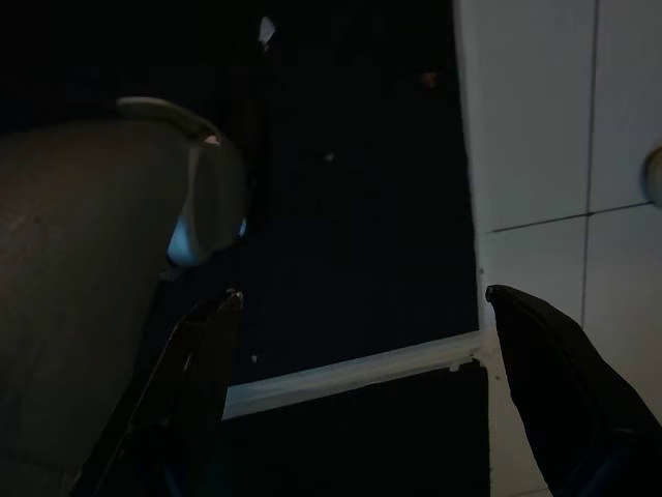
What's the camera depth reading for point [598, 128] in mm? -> It's about 704 mm away.
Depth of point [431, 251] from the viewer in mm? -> Depth: 737 mm.
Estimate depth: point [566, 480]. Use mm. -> It's 75 mm away.
